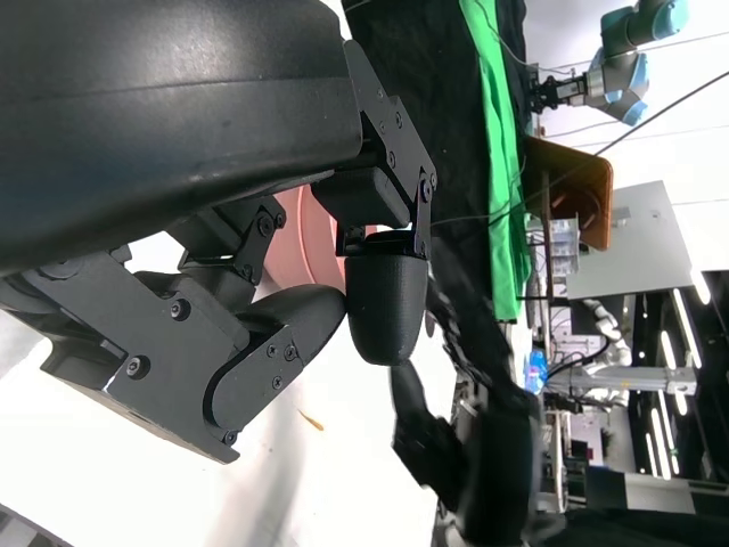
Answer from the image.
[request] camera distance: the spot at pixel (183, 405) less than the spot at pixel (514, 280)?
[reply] yep
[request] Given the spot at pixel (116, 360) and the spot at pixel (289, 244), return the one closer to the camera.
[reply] spot at pixel (116, 360)
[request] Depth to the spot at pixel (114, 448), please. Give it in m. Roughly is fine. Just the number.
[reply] 0.22
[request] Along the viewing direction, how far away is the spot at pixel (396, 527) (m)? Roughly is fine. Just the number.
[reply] 0.57
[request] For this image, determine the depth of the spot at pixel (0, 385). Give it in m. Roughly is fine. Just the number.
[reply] 0.18
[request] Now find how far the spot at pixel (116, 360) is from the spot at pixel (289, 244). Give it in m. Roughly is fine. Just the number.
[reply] 0.24
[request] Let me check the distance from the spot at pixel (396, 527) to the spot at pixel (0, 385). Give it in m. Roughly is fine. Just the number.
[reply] 0.51
